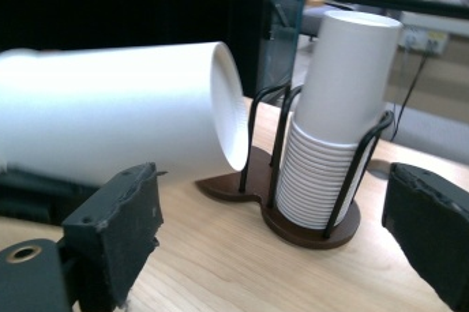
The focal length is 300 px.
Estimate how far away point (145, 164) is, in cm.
8.9
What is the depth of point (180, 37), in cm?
150.9
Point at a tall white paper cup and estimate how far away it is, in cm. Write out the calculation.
Pixel: (338, 111)
Edges: (311, 65), (383, 87)
Apparent size = sqrt((383 - 311)^2 + (87 - 65)^2) = 75 px
Real size: about 5.6 cm
Depth = focal length * real size / apparent size = 300 * 5.6 / 75 = 22.4 cm
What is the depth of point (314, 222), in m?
0.286
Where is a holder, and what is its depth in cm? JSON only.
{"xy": [229, 187], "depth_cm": 33.5}
